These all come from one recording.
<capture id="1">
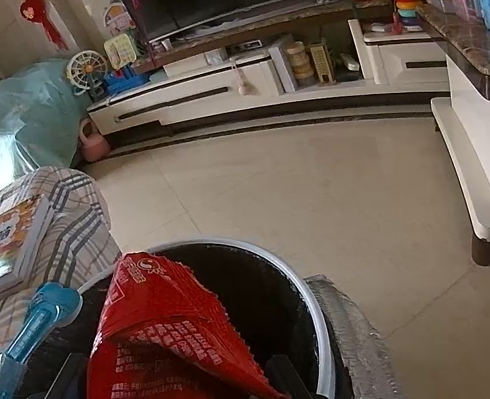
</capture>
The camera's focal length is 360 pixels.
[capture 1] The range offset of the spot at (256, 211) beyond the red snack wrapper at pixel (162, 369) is 1080 mm.
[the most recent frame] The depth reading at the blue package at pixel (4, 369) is 121 mm.
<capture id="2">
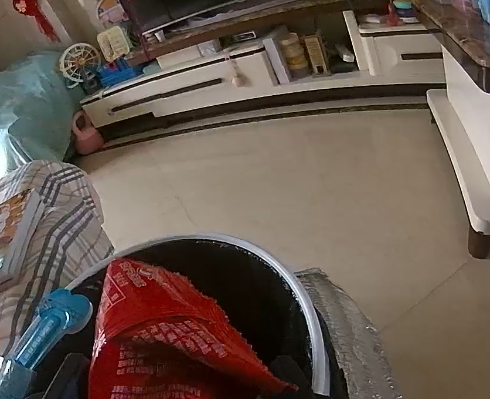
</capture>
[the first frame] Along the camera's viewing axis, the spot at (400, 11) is 1158 mm out.
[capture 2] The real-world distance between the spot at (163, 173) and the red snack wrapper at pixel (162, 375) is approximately 1489 mm.
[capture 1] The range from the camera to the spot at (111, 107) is 1882 mm.
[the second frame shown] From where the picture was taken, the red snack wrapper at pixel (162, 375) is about 89 mm away.
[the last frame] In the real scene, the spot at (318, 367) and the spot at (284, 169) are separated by 1141 mm, point to point.
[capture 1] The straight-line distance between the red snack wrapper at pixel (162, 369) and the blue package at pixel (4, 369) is 93 mm.
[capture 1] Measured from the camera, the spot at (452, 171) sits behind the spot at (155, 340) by 911 mm.
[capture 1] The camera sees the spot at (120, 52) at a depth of 1824 mm.
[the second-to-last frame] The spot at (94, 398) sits 82 mm from the camera.
